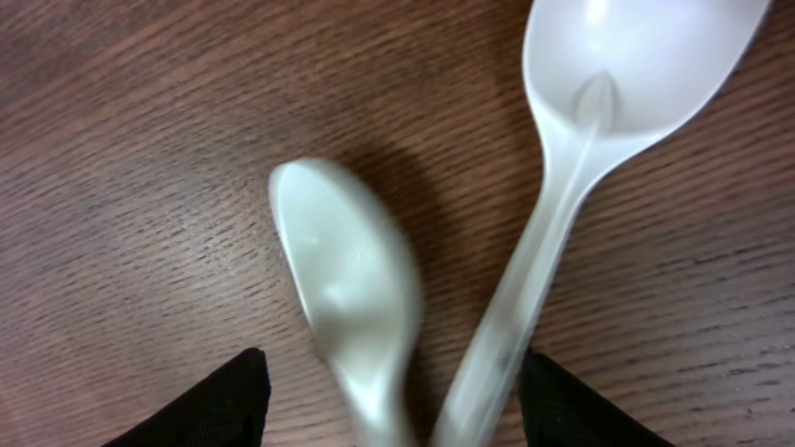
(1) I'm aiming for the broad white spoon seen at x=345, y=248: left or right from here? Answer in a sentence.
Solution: From the hand's current position, the broad white spoon seen at x=345, y=248 is to the left.
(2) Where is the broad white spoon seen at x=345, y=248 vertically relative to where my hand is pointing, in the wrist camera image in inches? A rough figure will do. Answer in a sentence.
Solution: In the end effector frame, the vertical misalignment between the approach axis and the broad white spoon seen at x=345, y=248 is 1 inch up.
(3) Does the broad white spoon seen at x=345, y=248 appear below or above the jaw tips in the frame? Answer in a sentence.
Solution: The broad white spoon seen at x=345, y=248 appears above the jaw tips in the frame.
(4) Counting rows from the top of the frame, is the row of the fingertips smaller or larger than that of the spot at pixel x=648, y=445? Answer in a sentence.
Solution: The row number is smaller for the fingertips.
